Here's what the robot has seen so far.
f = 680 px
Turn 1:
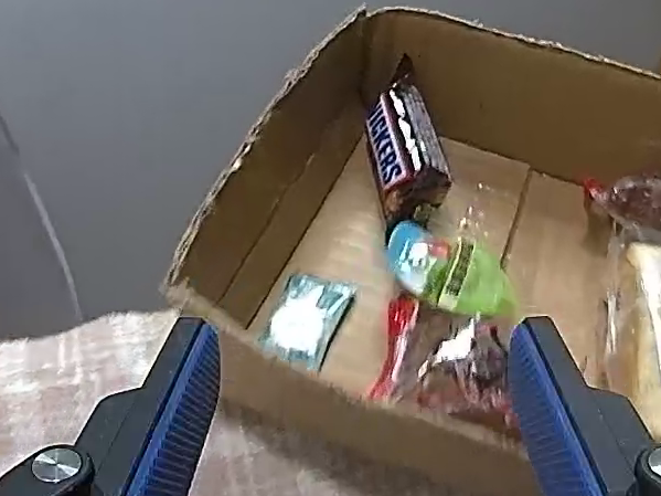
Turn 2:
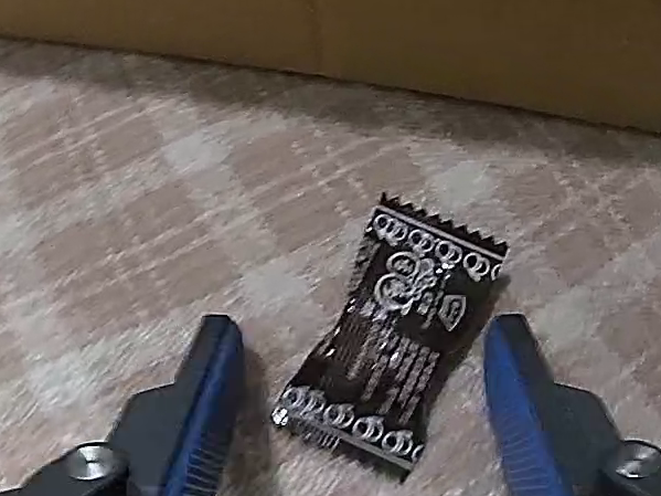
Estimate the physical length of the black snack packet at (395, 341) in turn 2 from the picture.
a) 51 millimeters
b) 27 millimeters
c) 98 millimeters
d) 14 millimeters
a
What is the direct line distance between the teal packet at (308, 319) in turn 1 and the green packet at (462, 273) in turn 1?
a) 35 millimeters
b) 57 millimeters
b
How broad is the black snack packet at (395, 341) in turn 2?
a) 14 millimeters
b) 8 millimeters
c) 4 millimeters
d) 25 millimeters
d
